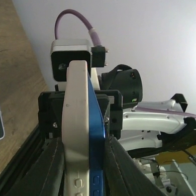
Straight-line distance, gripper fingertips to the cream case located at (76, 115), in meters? My estimate: 0.017 m.
